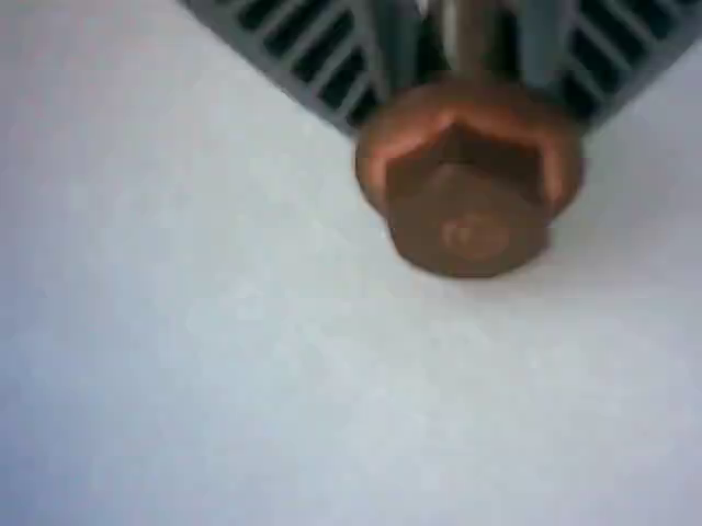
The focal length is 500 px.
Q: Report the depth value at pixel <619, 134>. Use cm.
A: approx. 9.9 cm
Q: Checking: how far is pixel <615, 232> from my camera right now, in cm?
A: approx. 11.4 cm
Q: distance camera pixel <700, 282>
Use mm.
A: approx. 126 mm
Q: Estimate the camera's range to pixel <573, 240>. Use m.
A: approx. 0.113 m
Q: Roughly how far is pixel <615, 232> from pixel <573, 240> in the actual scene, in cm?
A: approx. 1.0 cm
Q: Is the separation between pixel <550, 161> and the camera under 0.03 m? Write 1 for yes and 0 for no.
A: 0
